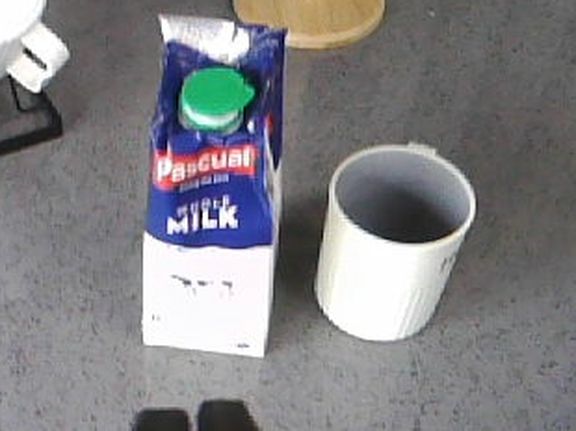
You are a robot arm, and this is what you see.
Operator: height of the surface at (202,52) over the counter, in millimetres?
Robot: 191 mm
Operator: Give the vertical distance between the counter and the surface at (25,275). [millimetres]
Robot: 0 mm
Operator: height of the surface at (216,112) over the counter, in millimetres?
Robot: 186 mm
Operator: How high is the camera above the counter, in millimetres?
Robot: 470 mm
